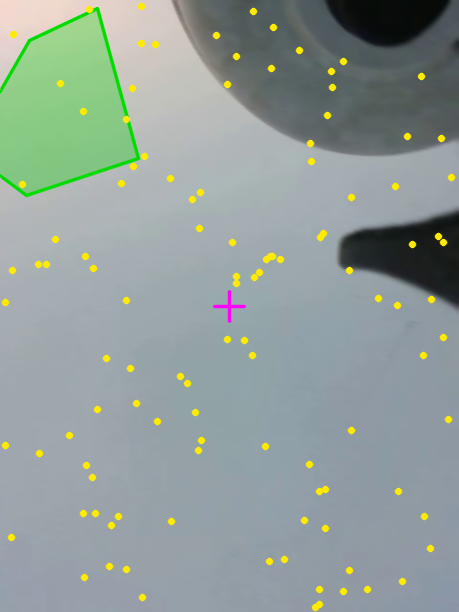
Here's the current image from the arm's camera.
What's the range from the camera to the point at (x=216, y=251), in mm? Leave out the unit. 537
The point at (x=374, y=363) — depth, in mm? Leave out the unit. 508
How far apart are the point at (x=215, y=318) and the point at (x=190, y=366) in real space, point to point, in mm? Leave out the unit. 50
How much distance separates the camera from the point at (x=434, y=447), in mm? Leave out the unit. 475
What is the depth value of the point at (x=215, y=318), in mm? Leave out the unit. 503
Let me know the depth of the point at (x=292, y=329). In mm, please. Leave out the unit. 510
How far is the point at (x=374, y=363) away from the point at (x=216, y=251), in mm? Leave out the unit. 176
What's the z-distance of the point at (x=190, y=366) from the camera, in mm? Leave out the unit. 479
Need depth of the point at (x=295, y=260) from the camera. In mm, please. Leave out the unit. 550
